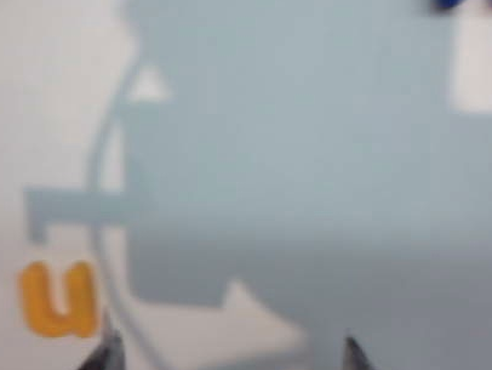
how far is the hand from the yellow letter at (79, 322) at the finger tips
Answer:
My estimate: 10.0 centimeters.
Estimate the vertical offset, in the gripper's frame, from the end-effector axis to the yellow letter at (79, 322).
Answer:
The gripper should go 6.2 centimeters down.
